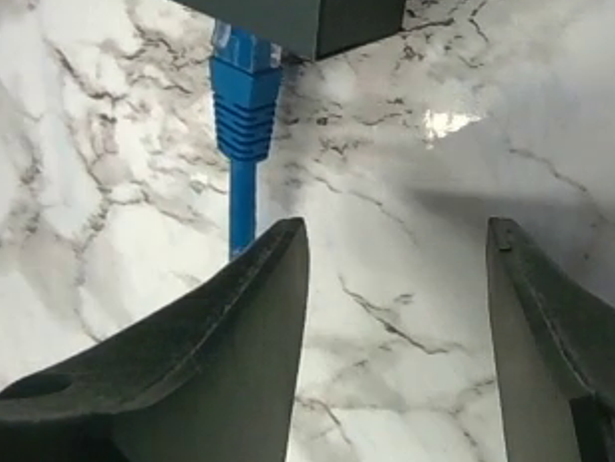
From where this photo was taken, how far away is the blue plug near 243,98 in cm?
16.1 cm.
farther from camera: the spot at 88,94 than the spot at 552,249? Yes or no?
Yes.
Please give distance of the spot at 82,136 from the blue plug near 243,98. [cm]
9.3 cm.
